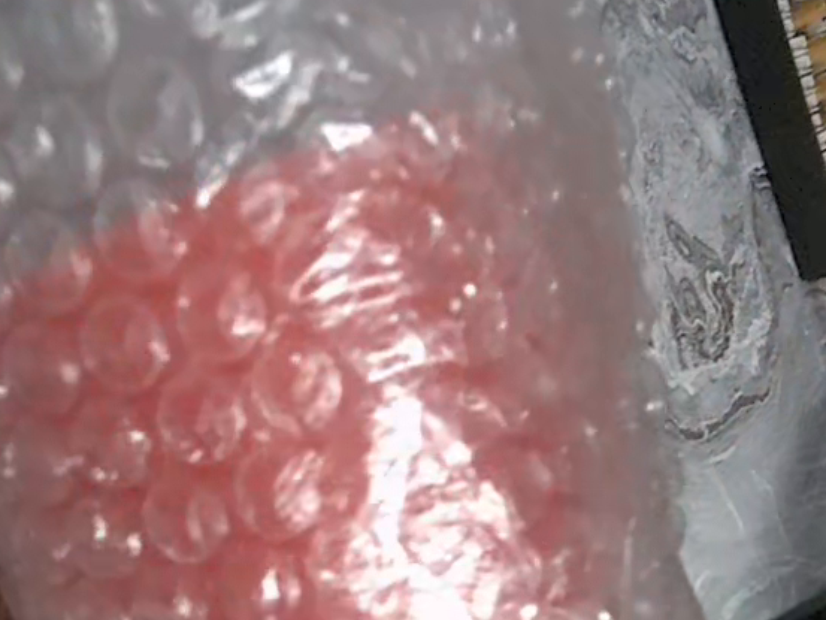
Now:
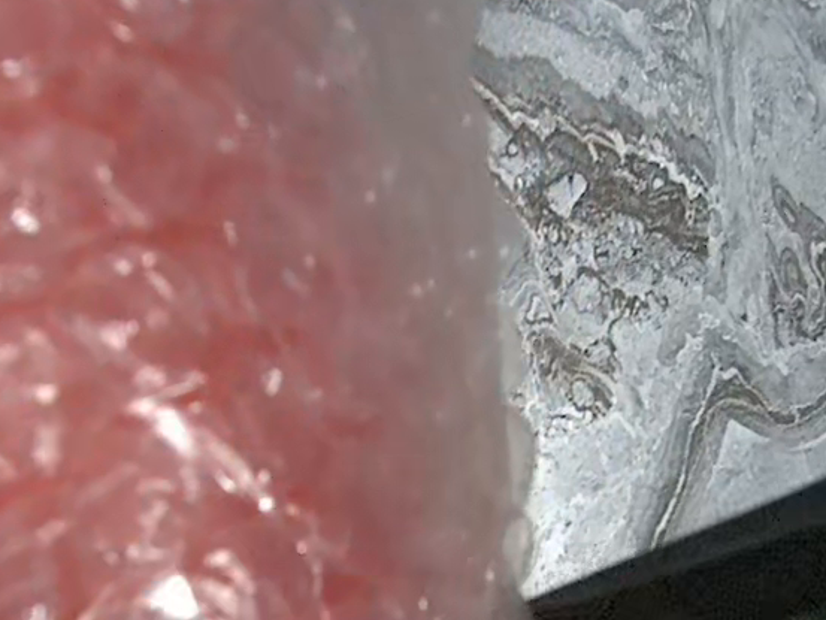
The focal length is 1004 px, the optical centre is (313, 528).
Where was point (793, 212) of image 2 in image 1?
[687, 245]
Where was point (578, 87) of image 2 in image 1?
hidden
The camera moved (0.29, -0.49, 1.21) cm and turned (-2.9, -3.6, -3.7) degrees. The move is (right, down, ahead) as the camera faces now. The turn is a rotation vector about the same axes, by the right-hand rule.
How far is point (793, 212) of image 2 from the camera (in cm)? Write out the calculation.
Match in image 1: (687, 245)
Lens distortion: small, but non-square pixels can throw off triangulation
Estimated depth: about 30.6 cm
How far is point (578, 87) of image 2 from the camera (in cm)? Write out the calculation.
Match in image 1: hidden, so can't triangulate
Estimated depth: about 24.2 cm
